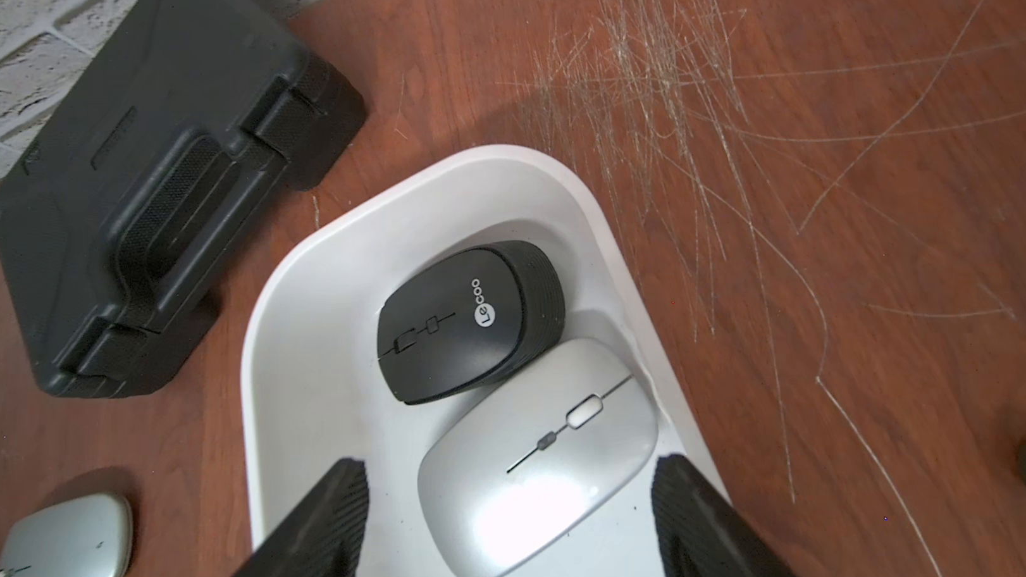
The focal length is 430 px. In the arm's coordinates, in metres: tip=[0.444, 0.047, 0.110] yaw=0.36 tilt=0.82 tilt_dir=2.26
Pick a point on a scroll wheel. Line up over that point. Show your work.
Scroll wheel: at (577, 417)
Spot straight below the gripper: (581, 440)
Error right in the image ≈ -0.001 m
Error up in the image ≈ 0.008 m
Image right, in the arm's axes = (cos(yaw), sin(yaw)) = (cos(0.36), sin(0.36)) = (0.936, 0.352)
Image up, in the arm's axes = (-sin(yaw), cos(yaw)) = (-0.352, 0.936)
Move = error right * image right + error up * image up = -0.001 * (0.936, 0.352) + 0.008 * (-0.352, 0.936) = (-0.004, 0.007) m
New position = tip + move = (0.444, 0.047) + (-0.004, 0.007) = (0.440, 0.054) m
Distance to move = sqrt((-0.004)^2 + 0.007^2) = 0.008 m
Lined up already (within 0.02 m)? 0.008 < 0.02, so yes
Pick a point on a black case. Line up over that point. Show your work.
Black case: at (206, 111)
Spot straight below the gripper: (581, 440)
Error right in the image ≈ -0.200 m
Error up in the image ≈ 0.155 m
Image right, in the arm's axes = (cos(yaw), sin(yaw)) = (cos(0.36), sin(0.36)) = (0.936, 0.352)
Image up, in the arm's axes = (-sin(yaw), cos(yaw)) = (-0.352, 0.936)
Move = error right * image right + error up * image up = -0.200 * (0.936, 0.352) + 0.155 * (-0.352, 0.936) = (-0.242, 0.075) m
New position = tip + move = (0.444, 0.047) + (-0.242, 0.075) = (0.202, 0.122) m
Distance to move = sqrt((-0.242)^2 + 0.075^2) = 0.253 m
Lined up already (within 0.02 m)? 0.253 >= 0.02, so no
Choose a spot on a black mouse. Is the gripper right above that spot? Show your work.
Black mouse: at (476, 314)
Spot straight below the gripper: (581, 440)
Error right in the image ≈ -0.044 m
Error up in the image ≈ 0.048 m
Image right, in the arm's axes = (cos(yaw), sin(yaw)) = (cos(0.36), sin(0.36)) = (0.936, 0.352)
Image up, in the arm's axes = (-sin(yaw), cos(yaw)) = (-0.352, 0.936)
Move = error right * image right + error up * image up = -0.044 * (0.936, 0.352) + 0.048 * (-0.352, 0.936) = (-0.058, 0.029) m
New position = tip + move = (0.444, 0.047) + (-0.058, 0.029) = (0.386, 0.076) m
Distance to move = sqrt((-0.058)^2 + 0.029^2) = 0.065 m
Lined up (within 0.02 m)? 0.065 >= 0.02, so no
